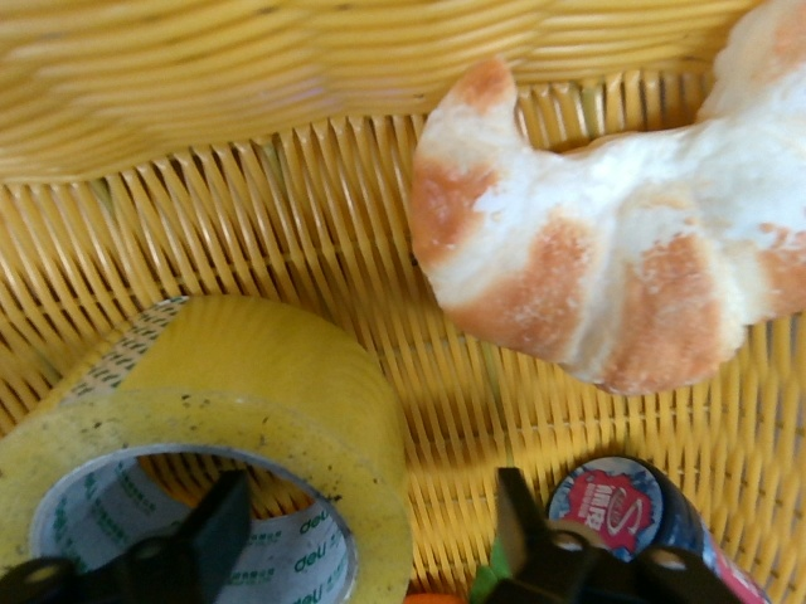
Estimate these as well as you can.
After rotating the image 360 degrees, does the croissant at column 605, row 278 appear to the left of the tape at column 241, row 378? no
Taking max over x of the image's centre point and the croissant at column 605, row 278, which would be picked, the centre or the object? the object
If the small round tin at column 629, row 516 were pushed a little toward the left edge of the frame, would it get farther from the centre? no
